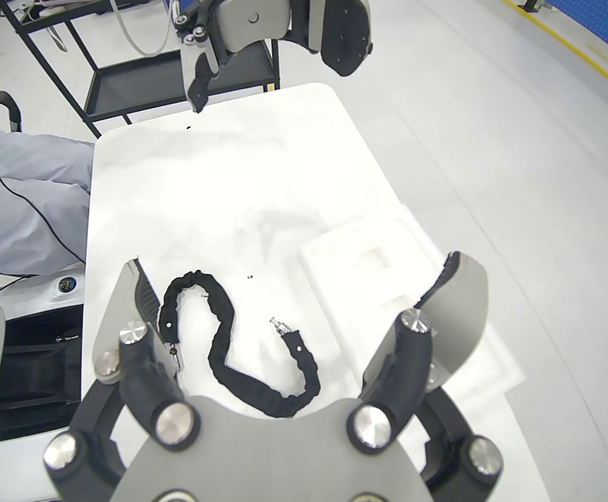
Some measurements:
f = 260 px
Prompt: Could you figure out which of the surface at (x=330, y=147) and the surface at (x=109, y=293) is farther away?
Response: The surface at (x=330, y=147) is further away.

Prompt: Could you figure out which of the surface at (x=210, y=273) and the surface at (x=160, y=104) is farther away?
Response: The surface at (x=160, y=104) is further away.

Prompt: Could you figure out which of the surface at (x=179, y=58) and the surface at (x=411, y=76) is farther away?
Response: The surface at (x=411, y=76) is further away.

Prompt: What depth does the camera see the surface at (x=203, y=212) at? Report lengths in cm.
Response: 49.4 cm from the camera.

